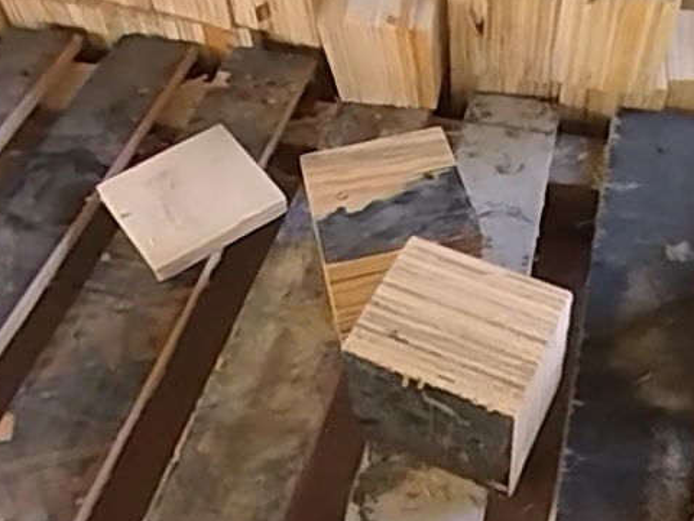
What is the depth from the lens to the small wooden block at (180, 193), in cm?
59.7
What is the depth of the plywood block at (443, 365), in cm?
45.4
